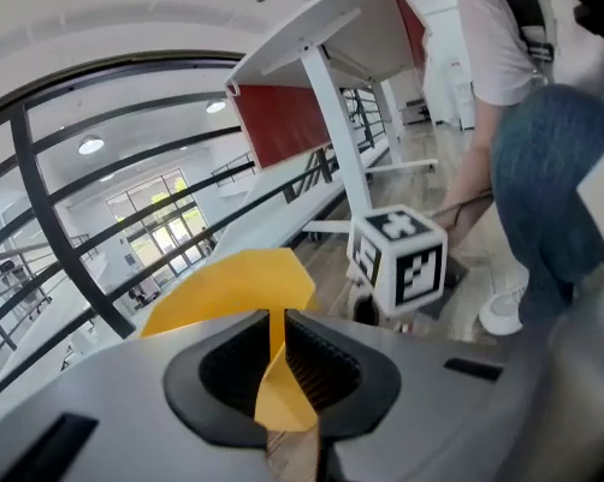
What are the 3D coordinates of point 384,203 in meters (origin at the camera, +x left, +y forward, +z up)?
(-0.435, 0.916, 0.189)

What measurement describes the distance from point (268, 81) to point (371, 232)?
79.3cm

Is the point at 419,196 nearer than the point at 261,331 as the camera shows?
No

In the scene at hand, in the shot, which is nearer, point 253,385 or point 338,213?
point 253,385

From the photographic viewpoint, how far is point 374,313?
0.699ft

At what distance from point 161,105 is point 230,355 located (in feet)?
2.580

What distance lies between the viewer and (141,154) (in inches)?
16.28

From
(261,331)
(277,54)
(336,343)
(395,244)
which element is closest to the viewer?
(336,343)

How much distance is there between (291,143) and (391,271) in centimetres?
79.7

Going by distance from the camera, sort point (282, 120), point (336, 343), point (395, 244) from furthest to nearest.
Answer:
point (282, 120), point (395, 244), point (336, 343)

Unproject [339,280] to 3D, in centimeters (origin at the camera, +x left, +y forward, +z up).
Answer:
(-11.9, 57.0, -12.5)

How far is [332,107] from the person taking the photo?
1.487 feet

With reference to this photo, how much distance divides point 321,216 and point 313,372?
2.989ft

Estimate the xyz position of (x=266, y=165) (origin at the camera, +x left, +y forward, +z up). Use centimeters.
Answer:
(13.8, 67.8, 30.3)

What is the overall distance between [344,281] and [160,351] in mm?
544

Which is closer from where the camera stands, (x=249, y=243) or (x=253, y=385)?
(x=253, y=385)

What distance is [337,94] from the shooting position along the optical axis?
0.430 m

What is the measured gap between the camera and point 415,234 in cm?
14.3

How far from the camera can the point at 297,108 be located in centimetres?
77.4

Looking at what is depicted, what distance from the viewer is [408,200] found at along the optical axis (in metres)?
0.872

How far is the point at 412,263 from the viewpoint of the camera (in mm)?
139

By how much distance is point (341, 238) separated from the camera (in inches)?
30.62

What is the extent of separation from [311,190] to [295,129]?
54.7 cm
